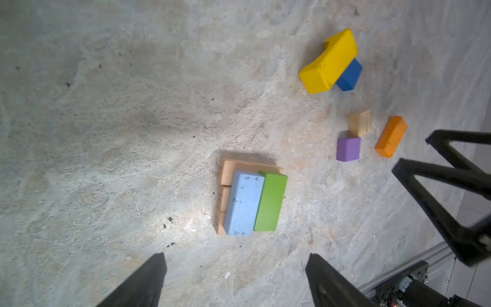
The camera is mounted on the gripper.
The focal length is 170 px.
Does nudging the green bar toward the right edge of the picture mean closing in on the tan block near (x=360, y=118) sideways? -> Yes.
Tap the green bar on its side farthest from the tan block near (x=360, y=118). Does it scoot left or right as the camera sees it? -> Right.
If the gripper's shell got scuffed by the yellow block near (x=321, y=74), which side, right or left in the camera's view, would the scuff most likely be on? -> Right.
